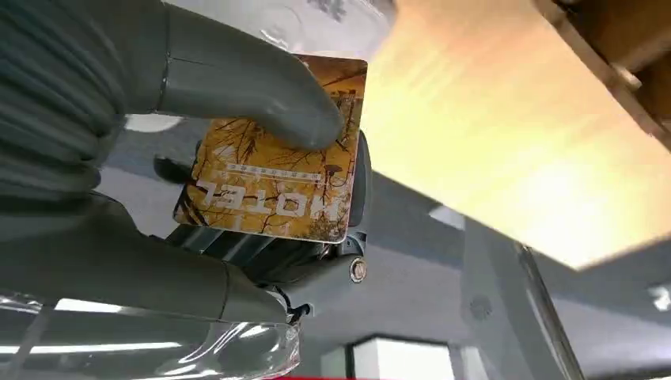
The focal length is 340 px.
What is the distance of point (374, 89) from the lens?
23.5 cm

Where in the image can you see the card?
[274, 178]
